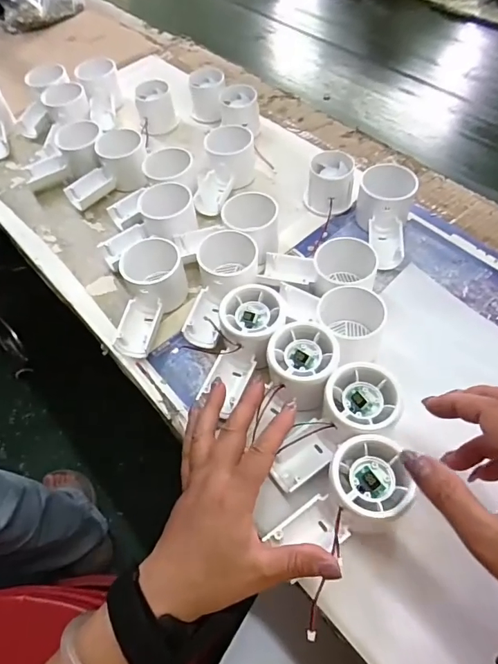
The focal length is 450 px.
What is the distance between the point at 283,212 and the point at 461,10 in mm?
612

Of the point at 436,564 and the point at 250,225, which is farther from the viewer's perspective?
the point at 250,225

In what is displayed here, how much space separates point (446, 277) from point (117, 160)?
1.337 feet

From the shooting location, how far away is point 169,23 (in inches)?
75.81

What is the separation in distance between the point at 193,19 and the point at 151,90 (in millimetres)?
1478

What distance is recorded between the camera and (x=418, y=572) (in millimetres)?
322

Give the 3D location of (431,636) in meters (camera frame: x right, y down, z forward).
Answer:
(0.123, 0.206, 0.303)

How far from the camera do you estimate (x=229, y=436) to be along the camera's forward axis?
33.3cm

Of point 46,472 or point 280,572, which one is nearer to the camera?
point 280,572

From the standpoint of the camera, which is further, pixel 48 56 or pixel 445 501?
pixel 48 56

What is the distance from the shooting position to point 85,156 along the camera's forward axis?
559 mm

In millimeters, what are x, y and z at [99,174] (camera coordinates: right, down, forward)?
(-189, -199, 567)

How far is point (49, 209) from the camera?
575 mm

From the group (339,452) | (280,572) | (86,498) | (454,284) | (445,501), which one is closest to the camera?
(445,501)

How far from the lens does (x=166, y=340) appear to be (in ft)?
1.47

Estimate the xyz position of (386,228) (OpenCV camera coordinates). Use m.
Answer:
(0.151, -0.113, 0.492)

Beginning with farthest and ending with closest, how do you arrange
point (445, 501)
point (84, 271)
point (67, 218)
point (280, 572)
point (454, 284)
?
point (67, 218) → point (84, 271) → point (454, 284) → point (280, 572) → point (445, 501)

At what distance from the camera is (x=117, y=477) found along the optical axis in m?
1.16

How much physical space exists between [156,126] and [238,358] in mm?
411

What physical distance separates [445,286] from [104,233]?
0.39 m

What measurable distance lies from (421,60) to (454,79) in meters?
0.12

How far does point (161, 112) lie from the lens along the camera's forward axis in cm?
63.3

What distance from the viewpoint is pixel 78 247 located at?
1.734 feet
